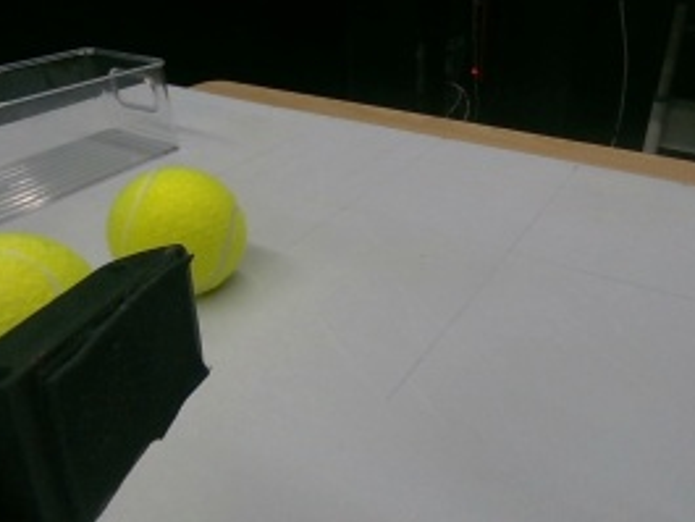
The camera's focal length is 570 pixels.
farther target (the surface at [79, 436], the surface at [166, 140]) ... the surface at [166, 140]
the surface at [334, 171] distance to camera ... 442 mm
distance camera to the surface at [570, 520] ... 182 mm
distant one of the surface at [177, 381], the surface at [237, 476] ... the surface at [237, 476]
depth to the surface at [591, 512] ... 183 mm
